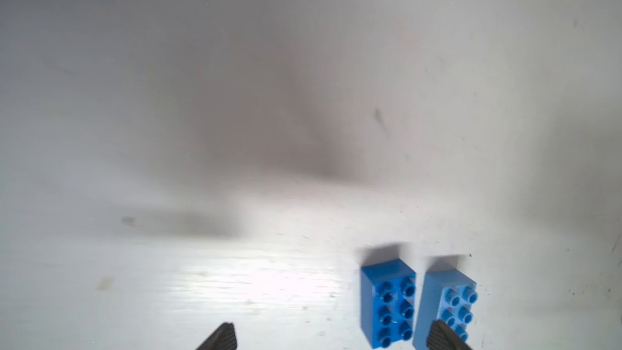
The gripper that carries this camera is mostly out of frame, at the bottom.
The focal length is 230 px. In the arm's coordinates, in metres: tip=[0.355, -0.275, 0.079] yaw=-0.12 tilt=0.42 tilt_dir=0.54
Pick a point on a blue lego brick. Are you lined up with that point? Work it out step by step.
Blue lego brick: at (389, 278)
Going straight down, the gripper lands at: (300, 268)
Offset right in the image ≈ 0.051 m
Offset up in the image ≈ -0.006 m
Image right, in the arm's axes = (cos(yaw), sin(yaw)) = (cos(-0.12), sin(-0.12)) = (0.993, -0.120)
Image up, in the arm's axes = (-sin(yaw), cos(yaw)) = (0.120, 0.993)
Move = offset right × image right + offset up × image up = 0.051 × (0.993, -0.120) + (-0.006) × (0.120, 0.993) = (0.050, -0.012) m
New position = tip + move = (0.355, -0.275) + (0.050, -0.012) = (0.405, -0.287) m
Distance to move = √(0.050² + (-0.012)²) = 0.051 m
Lined up (within 0.02 m)? 0.051 ≥ 0.02, so no
